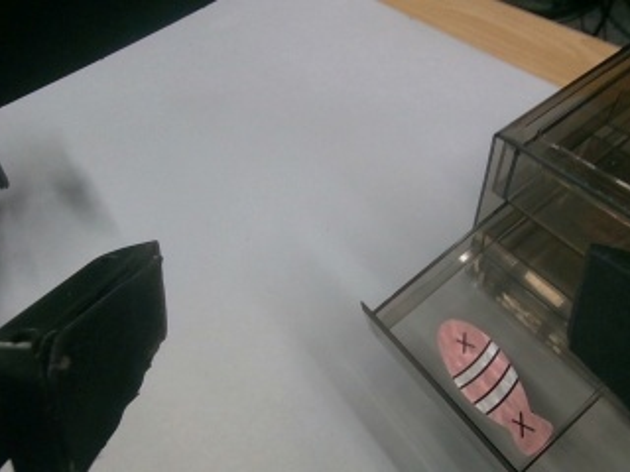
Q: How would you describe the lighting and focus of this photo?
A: Dim and slightly soft
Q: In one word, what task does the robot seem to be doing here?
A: Sorting
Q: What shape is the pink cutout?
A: Fish-shaped
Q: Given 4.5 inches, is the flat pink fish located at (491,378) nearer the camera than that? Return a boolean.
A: false
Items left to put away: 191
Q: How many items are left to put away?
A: There are 191 items left to put away.
